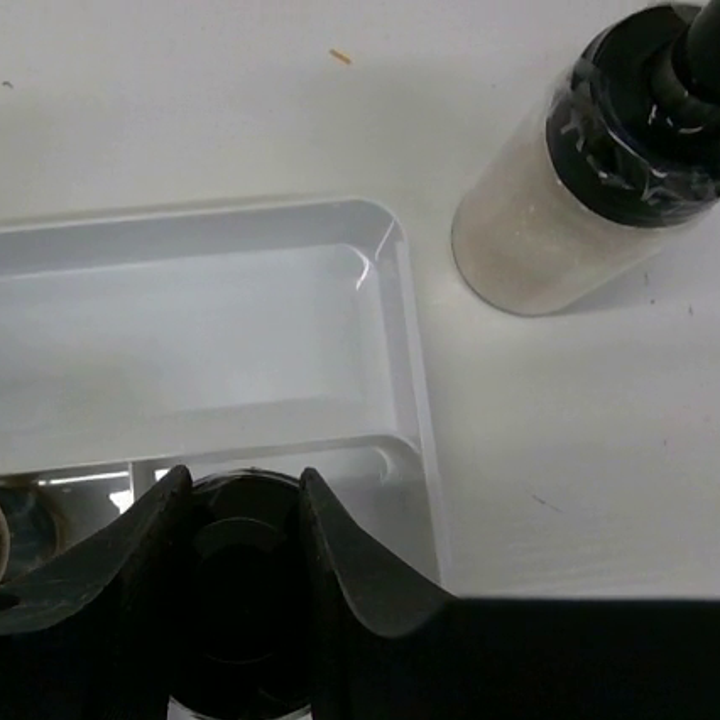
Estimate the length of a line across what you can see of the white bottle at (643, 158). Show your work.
True size ≈ 5.5 cm
Edges: (573, 65), (690, 220)
Apparent size = √((690 - 573)² + (220 - 65)²) = 194 px
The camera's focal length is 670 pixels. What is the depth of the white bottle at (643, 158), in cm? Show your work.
Depth = focal length · true size / apparent size = 670 · 5.5 / 194 = 19.0 cm
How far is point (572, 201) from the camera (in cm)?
19.8
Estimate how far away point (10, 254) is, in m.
0.275
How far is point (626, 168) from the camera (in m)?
0.177
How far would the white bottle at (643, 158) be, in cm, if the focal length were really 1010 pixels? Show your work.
Depth = focal length · true size / apparent size = 1010 · 5.5 / 194 = 28.6 cm
